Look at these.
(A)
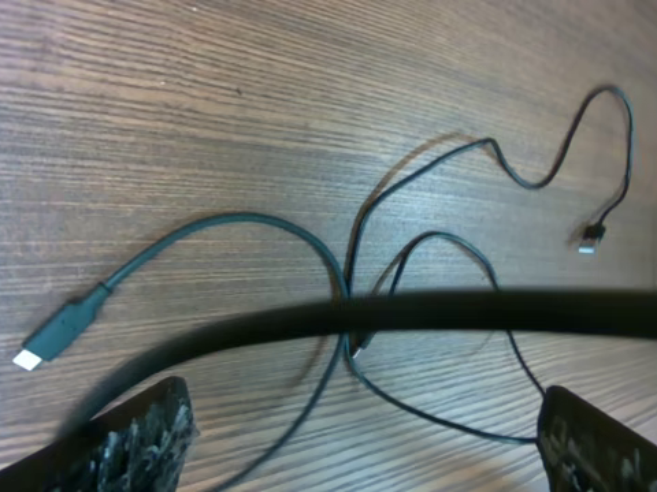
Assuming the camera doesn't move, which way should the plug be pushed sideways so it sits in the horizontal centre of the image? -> right
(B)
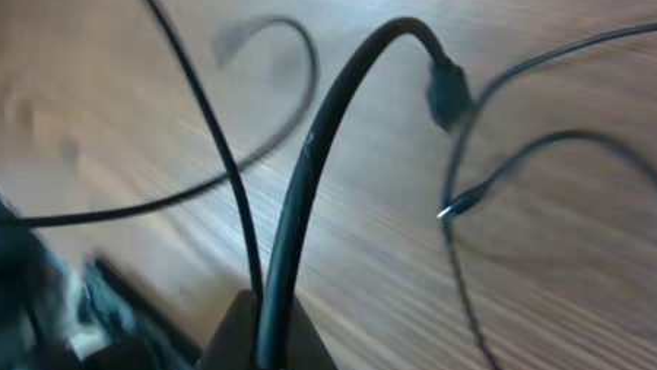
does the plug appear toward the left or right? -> right
